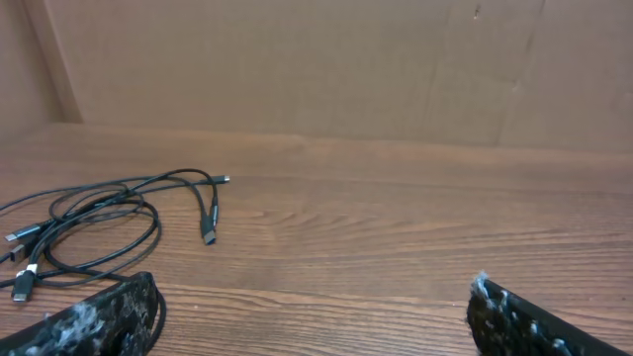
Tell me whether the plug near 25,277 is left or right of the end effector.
left

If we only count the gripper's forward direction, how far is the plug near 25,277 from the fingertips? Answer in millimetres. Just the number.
146

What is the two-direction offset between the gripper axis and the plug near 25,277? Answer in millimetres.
left by 262 / down by 132

